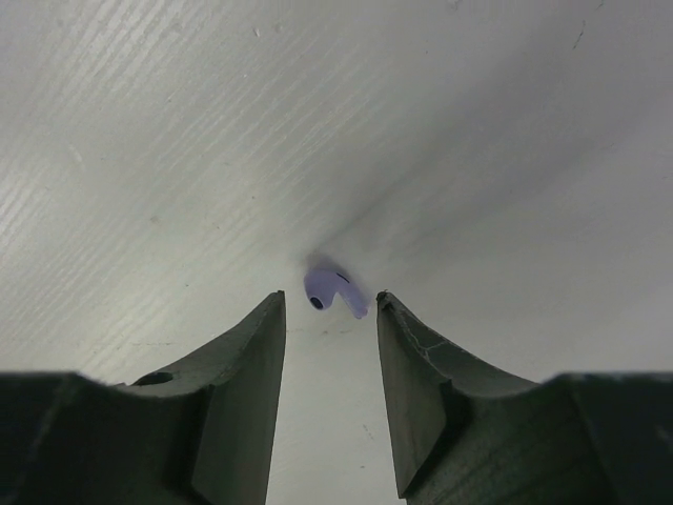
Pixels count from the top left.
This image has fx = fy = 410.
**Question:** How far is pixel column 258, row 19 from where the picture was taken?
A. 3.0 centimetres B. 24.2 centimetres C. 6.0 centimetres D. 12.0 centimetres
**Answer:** D.

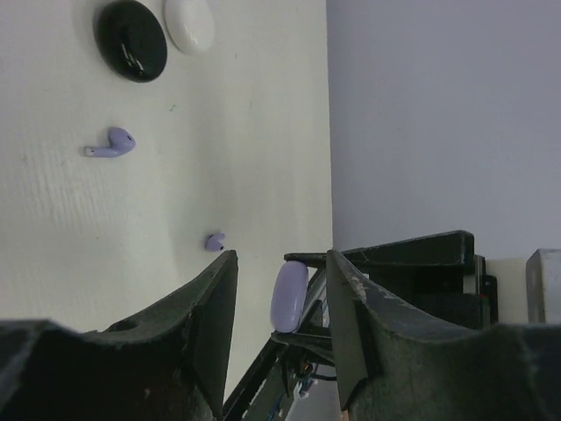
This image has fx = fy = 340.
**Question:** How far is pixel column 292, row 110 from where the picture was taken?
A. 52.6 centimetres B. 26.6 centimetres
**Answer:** A.

